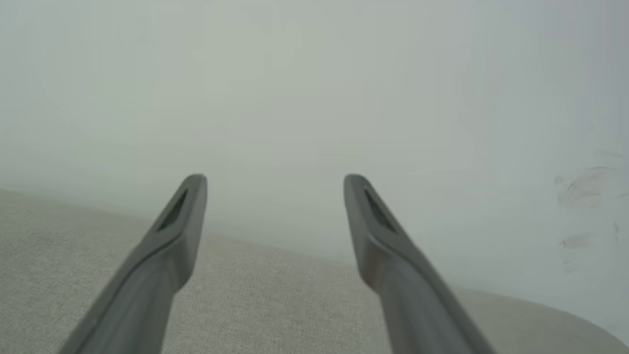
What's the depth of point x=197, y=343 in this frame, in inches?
11.5 in

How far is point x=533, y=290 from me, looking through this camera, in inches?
24.3 in

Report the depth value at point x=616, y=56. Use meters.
0.488 m

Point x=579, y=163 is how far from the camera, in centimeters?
54.2 cm

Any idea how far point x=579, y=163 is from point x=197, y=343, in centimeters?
56.9 cm

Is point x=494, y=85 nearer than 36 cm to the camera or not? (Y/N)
N

